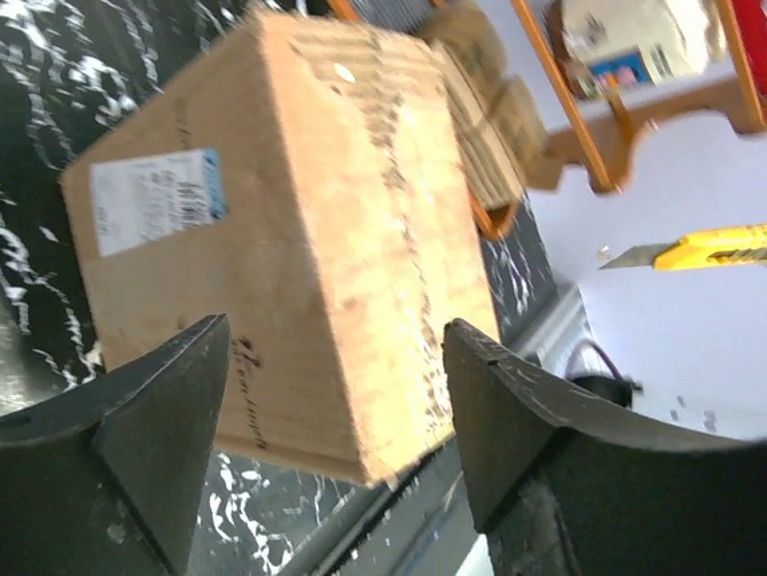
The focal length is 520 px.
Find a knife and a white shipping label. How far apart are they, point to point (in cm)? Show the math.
Knife: pixel (714, 247), depth ~ 19.3 cm
White shipping label: pixel (157, 201), depth ~ 24.4 cm
Gap in the image plane ~ 22.6 cm
Depth gap = 24.4 - 19.3 = 5.1 cm
Distance = sqrt(gap in the image plane**2 + depth gap**2) = sqrt(22.6**2 + 5.1**2) = 23.2 cm
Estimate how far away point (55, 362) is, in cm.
30.7
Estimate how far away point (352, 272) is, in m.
0.182
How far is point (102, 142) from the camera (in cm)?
27.9
